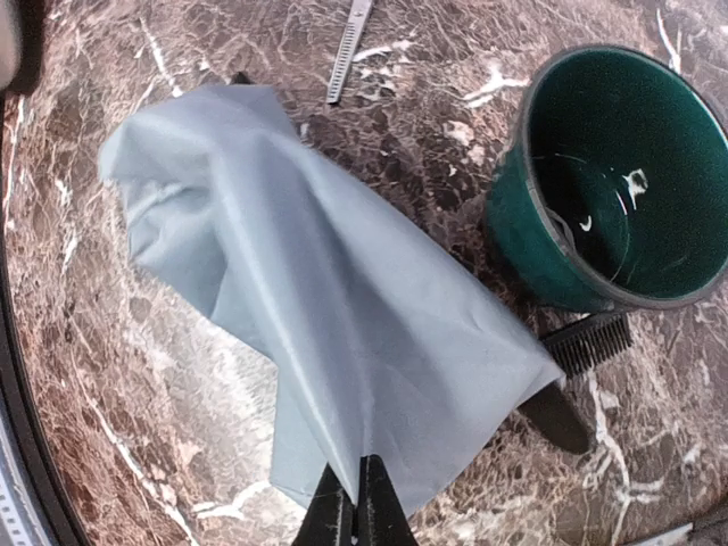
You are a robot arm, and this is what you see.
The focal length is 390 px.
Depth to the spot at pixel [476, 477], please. 16.3 centimeters.
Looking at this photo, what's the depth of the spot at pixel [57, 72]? 24.9 centimeters.
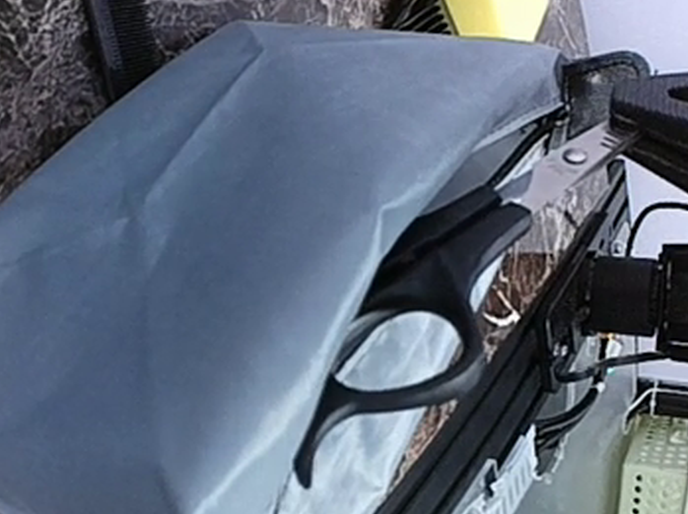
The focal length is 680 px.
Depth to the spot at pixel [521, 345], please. 43.9 centimeters.
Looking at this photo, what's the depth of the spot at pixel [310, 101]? 13.8 centimeters.
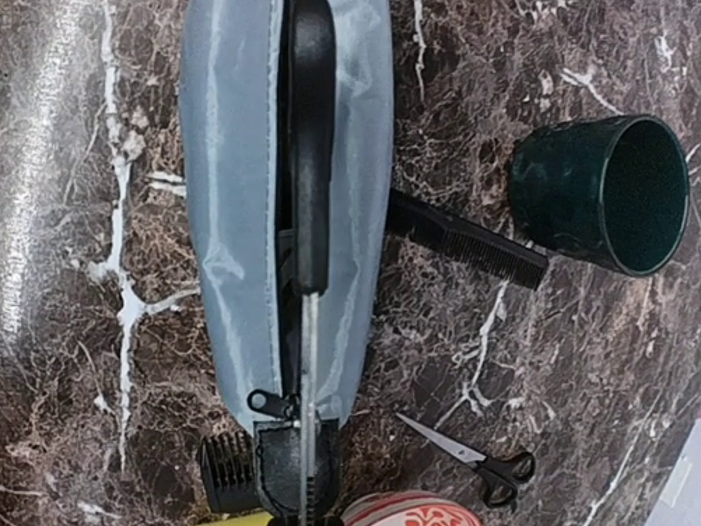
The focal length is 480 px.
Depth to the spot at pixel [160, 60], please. 21.2 centimeters.
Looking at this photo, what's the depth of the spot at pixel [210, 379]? 24.9 centimeters.
